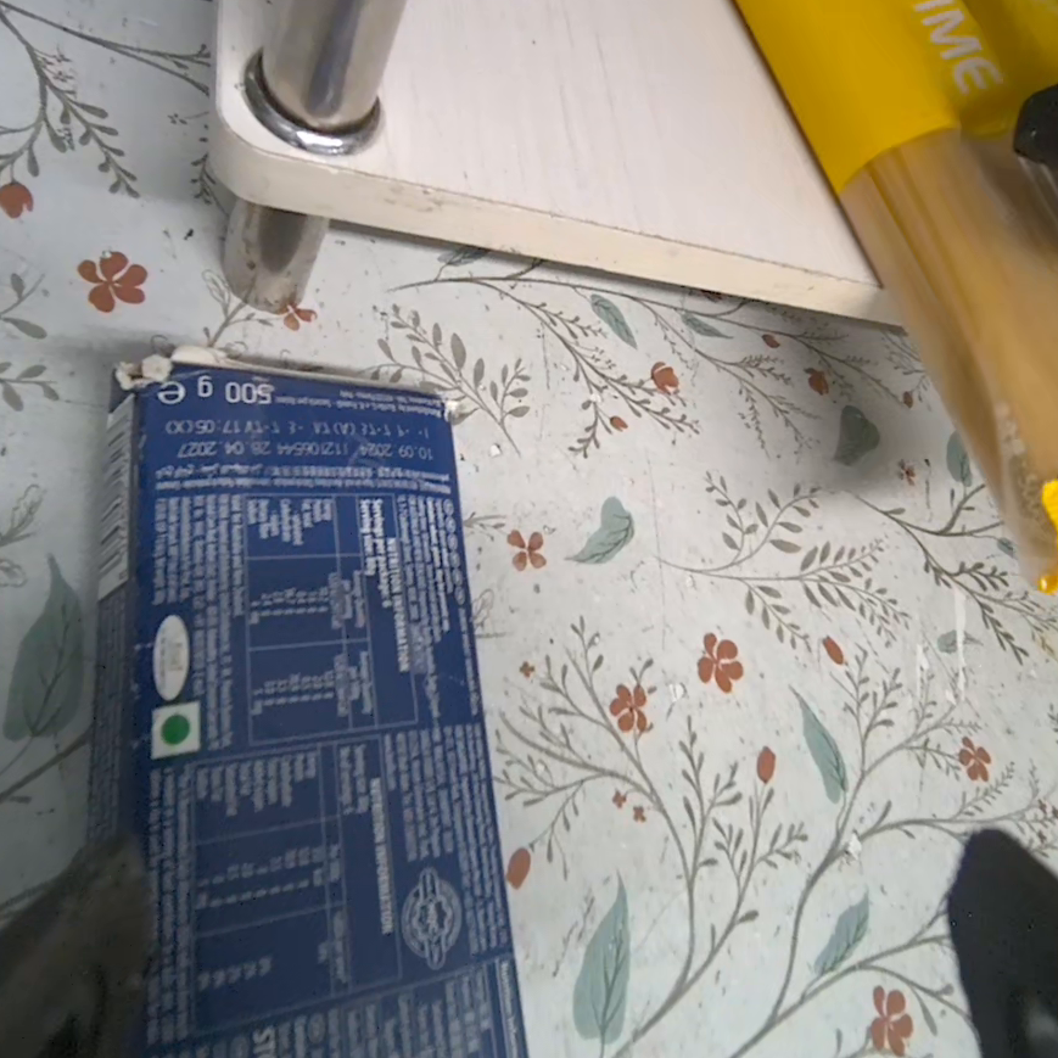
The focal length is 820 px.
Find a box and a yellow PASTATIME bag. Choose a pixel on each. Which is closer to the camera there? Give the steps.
Box: at (286, 762), depth ~ 15.1 cm
Yellow PASTATIME bag: at (911, 48), depth ~ 27.6 cm
Comparison: 15.1 < 27.6
Closer to the camera: box
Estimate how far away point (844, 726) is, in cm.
25.6
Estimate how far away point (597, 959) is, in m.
0.190
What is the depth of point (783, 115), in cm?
28.0
